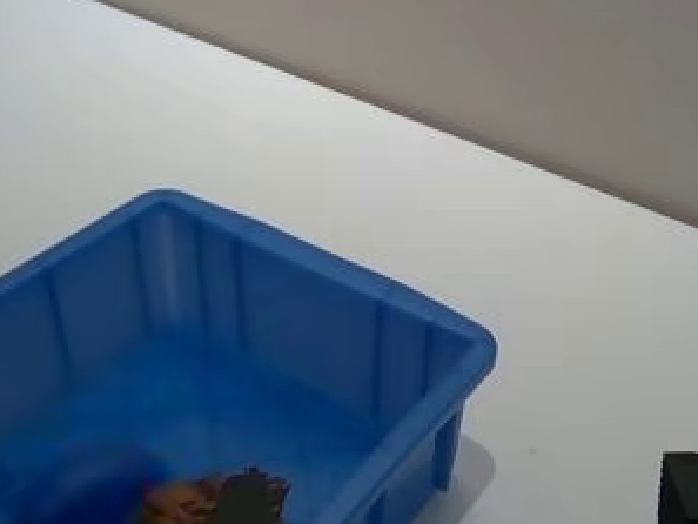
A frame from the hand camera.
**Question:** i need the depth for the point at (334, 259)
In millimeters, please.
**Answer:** 397 millimeters

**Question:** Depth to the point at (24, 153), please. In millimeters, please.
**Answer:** 598 millimeters

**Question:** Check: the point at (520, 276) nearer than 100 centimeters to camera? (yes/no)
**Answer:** yes

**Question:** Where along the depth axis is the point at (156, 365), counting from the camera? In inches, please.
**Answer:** 17.2 inches

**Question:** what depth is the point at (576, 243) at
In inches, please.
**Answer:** 20.8 inches

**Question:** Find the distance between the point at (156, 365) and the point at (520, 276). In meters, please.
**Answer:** 0.199 meters

